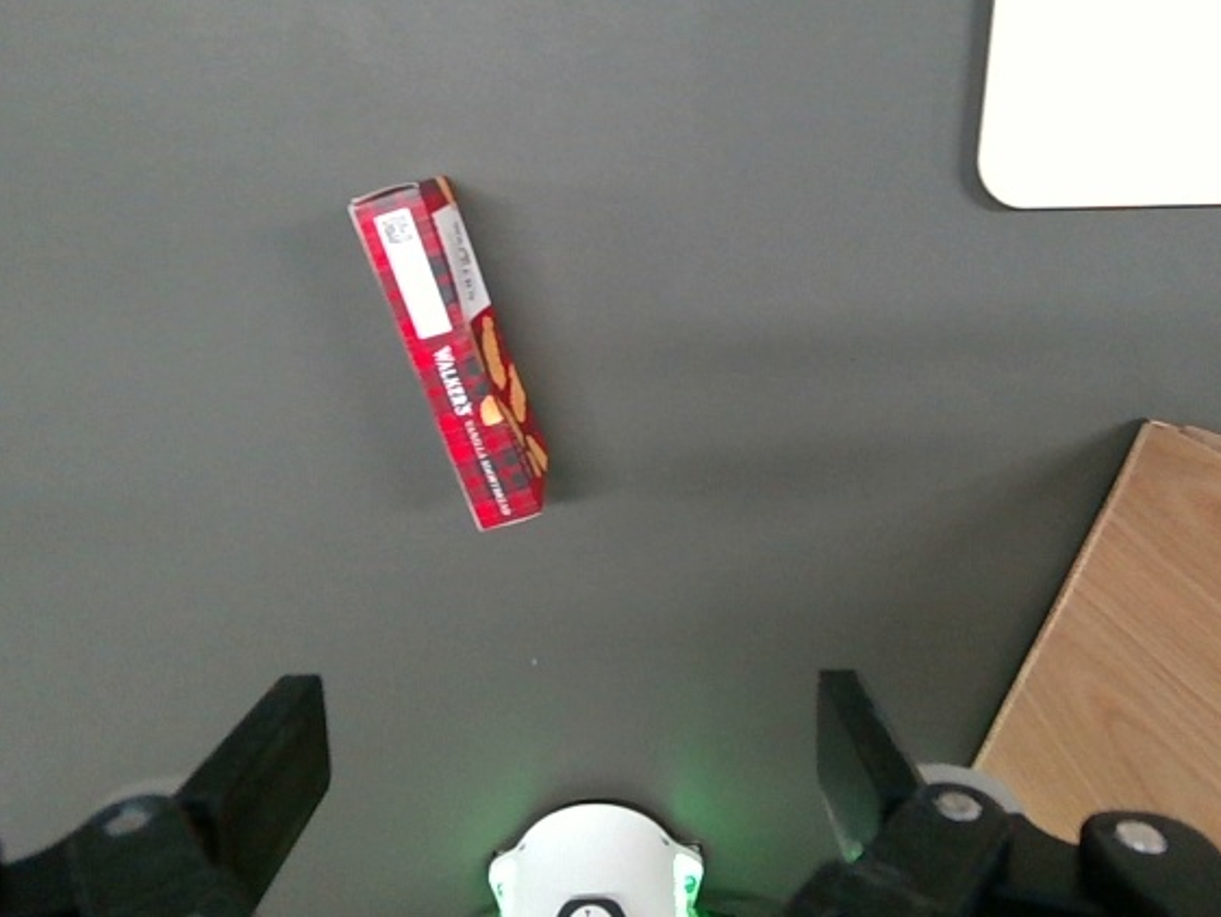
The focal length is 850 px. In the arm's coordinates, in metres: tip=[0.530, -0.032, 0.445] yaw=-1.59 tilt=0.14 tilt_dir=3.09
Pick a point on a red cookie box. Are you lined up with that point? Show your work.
Red cookie box: pixel (455, 350)
Going straight down, the gripper lands at: (608, 289)
Error right in the image ≈ -0.089 m
Error up in the image ≈ -0.018 m
Image right, in the arm's axes = (cos(yaw), sin(yaw)) = (cos(-1.59), sin(-1.59)) = (-0.019, -1.000)
Image up, in the arm's axes = (-sin(yaw), cos(yaw)) = (1.000, -0.019)
Move = error right × image right + error up × image up = -0.089 × (-0.019, -1.000) + (-0.018) × (1.000, -0.019) = (-0.016, 0.089) m
Target = tip + move = (0.530, -0.032) + (-0.016, 0.089) = (0.514, 0.057) m
Distance to move = √((-0.016)² + 0.089²) = 0.090 m
Lined up (within 0.02 m)? 0.090 ≥ 0.02, so no
